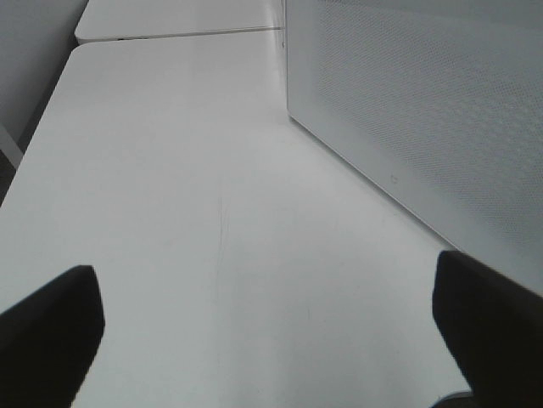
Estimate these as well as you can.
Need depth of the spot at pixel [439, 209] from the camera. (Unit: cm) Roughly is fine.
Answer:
40 cm
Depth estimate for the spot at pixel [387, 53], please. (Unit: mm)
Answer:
359 mm
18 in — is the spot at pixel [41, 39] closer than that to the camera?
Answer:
no
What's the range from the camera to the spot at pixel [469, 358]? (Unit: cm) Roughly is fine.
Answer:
11 cm
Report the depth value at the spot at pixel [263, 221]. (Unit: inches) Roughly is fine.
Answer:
18 in
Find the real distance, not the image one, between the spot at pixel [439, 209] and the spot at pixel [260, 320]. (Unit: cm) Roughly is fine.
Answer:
20 cm
